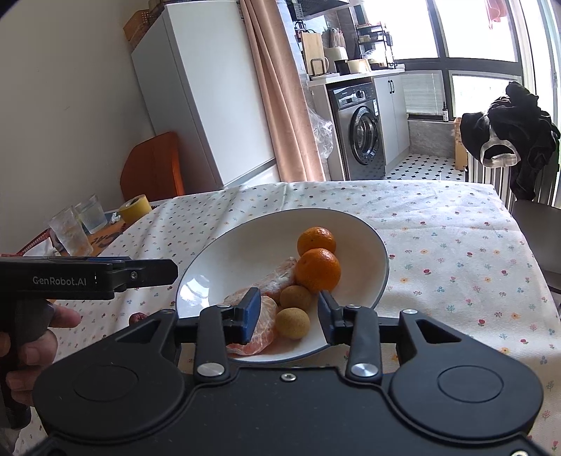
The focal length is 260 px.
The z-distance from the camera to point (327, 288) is 0.231 m.
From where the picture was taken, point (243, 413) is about 0.043 m away.
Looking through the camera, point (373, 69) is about 1.919 m away.
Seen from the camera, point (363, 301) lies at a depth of 0.195 m.
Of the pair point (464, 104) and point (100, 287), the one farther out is point (464, 104).
